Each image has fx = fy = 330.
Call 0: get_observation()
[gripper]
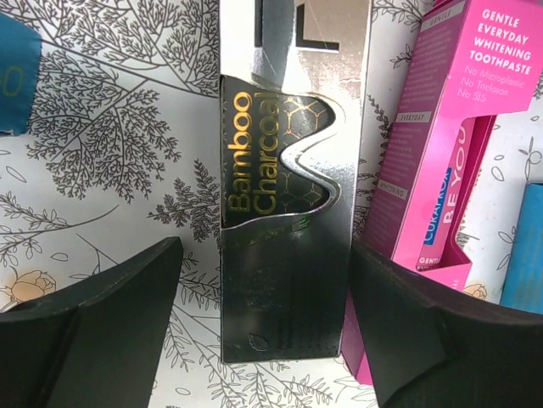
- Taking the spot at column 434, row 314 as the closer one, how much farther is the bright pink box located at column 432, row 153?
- 0.051m.
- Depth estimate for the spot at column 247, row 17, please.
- 0.094m.
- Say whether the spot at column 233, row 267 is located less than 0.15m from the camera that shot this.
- Yes.
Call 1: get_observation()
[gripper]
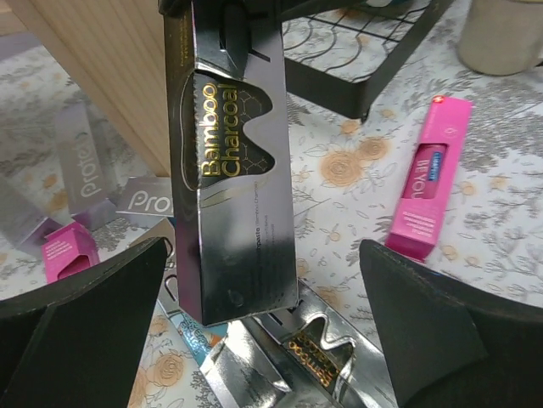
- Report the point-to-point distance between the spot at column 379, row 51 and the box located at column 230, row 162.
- 0.341m.
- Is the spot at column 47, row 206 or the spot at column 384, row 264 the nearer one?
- The spot at column 384, row 264.
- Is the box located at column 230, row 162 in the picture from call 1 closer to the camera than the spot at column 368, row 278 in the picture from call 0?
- No.
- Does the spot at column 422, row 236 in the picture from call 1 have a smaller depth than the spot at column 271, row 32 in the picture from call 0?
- No.
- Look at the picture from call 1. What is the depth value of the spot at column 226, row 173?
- 0.135m.
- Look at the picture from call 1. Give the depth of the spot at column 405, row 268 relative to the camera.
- 0.107m.
